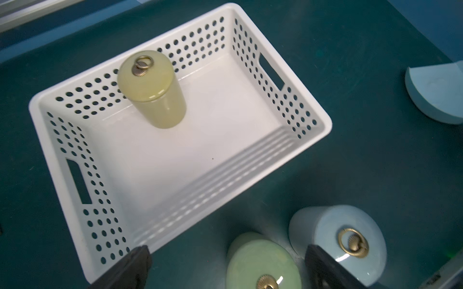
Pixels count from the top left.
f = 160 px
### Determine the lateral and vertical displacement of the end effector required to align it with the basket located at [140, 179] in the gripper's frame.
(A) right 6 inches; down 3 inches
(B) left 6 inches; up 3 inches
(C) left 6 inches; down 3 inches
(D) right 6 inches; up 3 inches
(C) left 6 inches; down 3 inches

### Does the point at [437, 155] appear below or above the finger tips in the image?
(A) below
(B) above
(B) above

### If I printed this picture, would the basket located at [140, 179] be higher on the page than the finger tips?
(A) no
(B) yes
(B) yes

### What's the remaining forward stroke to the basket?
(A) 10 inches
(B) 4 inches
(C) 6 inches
(C) 6 inches

